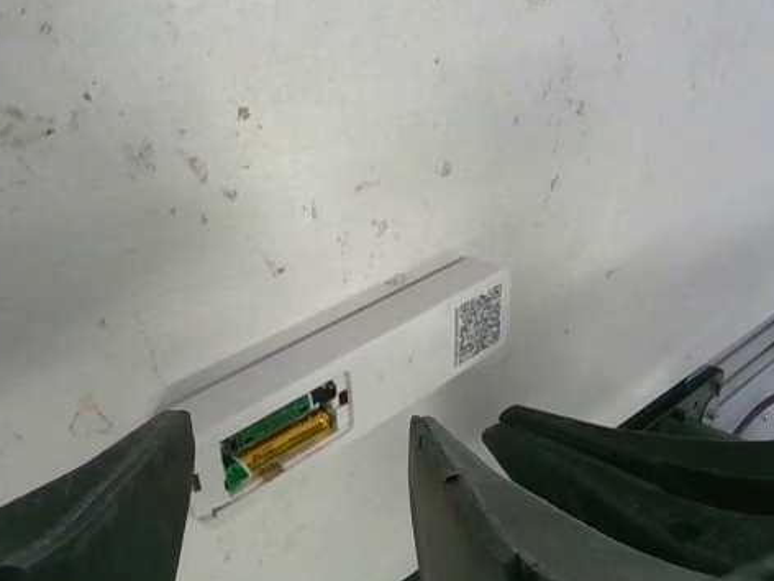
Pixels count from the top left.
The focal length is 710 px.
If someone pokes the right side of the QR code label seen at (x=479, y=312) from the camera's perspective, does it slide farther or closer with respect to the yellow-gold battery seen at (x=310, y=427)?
closer
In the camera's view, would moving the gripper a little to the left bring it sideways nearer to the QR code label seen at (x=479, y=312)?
no
